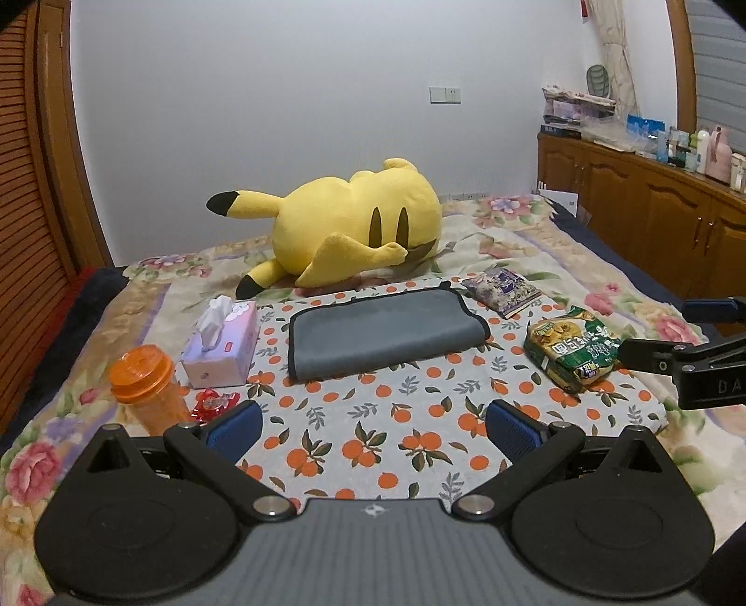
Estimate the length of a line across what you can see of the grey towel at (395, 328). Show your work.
Actual size ≈ 30.1 cm
Edge pixels: (289, 349), (473, 313)
Size in pixels = √((473 − 289)² + (349 − 313)²) = 187 px
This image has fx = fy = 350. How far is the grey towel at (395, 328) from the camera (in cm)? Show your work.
Depth = focal length × actual size ÷ size in pixels = 350 × 30.1 ÷ 187 = 56.3 cm
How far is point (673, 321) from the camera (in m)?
0.526
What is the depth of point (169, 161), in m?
1.391
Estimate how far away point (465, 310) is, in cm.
57.8
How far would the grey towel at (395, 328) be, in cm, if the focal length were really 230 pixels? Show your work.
Depth = focal length × actual size ÷ size in pixels = 230 × 30.1 ÷ 187 = 37.0 cm
